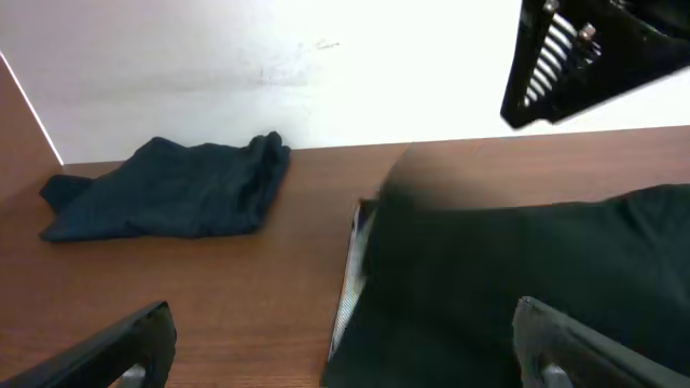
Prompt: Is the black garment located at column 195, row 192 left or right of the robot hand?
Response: left

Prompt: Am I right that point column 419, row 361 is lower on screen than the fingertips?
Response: yes

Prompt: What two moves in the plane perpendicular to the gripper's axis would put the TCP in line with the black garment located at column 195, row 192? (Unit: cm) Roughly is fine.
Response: left 20, down 13

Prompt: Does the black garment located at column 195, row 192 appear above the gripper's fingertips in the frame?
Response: yes

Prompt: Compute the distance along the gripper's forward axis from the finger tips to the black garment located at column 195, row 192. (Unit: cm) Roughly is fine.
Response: 35

